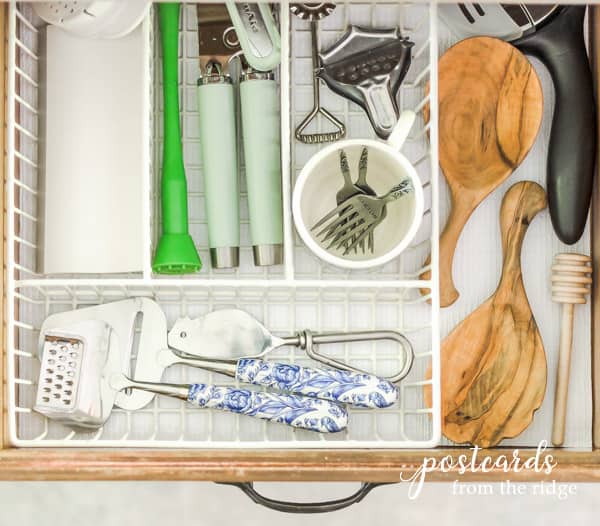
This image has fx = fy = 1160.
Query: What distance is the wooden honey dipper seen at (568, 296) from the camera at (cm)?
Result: Around 85.9 cm.
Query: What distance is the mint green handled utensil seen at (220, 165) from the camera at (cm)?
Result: Around 83.1 cm.
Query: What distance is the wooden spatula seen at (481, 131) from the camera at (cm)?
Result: Around 86.9 cm.
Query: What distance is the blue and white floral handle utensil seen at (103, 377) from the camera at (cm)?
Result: Around 84.4 cm.
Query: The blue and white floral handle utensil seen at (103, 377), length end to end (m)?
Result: I make the blue and white floral handle utensil seen at (103, 377) about 0.224 m.
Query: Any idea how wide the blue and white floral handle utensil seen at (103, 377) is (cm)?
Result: It's about 7.0 cm across.
